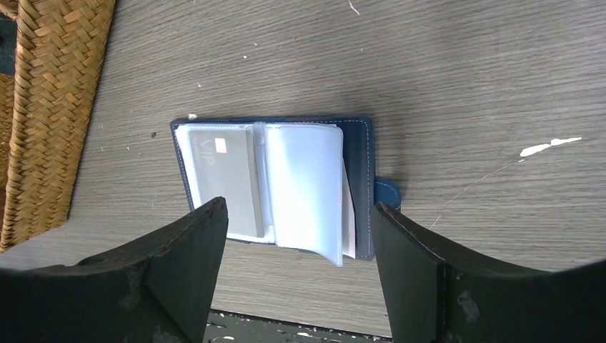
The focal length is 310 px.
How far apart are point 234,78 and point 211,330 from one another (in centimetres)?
26.3

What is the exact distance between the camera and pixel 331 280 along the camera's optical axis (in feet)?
0.809

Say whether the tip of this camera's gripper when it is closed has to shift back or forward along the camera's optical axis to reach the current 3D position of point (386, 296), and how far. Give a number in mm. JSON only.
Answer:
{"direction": "back", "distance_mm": 30}

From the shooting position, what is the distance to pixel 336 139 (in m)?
0.192

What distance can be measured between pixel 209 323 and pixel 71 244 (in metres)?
0.199

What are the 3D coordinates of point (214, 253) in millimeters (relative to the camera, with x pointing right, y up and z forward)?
(-37, -33, 127)

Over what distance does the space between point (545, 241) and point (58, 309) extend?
22.5 centimetres

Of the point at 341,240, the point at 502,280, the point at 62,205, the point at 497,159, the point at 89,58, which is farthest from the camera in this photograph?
the point at 62,205

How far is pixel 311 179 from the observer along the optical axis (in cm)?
20.6

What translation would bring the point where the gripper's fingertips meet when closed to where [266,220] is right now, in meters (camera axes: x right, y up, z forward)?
(-0.026, -0.020, 0.087)

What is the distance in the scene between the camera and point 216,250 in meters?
0.130

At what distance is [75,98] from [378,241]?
261 mm

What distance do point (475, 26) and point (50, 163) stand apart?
341 millimetres

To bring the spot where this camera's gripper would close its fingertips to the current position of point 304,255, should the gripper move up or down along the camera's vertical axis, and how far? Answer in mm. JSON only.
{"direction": "down", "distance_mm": 50}

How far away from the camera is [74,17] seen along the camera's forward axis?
0.207m

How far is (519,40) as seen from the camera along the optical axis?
0.504ft

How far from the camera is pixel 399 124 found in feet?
0.617

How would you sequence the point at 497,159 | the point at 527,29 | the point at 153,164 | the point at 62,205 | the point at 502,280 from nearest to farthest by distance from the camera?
the point at 502,280
the point at 527,29
the point at 497,159
the point at 153,164
the point at 62,205

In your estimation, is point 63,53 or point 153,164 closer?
point 63,53

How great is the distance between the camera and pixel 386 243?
0.395ft

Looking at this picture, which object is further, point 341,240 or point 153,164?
point 153,164

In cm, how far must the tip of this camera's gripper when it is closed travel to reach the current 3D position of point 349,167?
6.6

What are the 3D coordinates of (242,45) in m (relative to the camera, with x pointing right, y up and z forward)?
(-0.042, 0.085, 0.207)

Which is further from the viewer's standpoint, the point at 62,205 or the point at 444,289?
the point at 62,205

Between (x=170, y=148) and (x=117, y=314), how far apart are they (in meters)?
0.218

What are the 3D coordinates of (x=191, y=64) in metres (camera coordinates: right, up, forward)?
(-0.084, 0.079, 0.226)

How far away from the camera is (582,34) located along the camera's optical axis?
145 millimetres
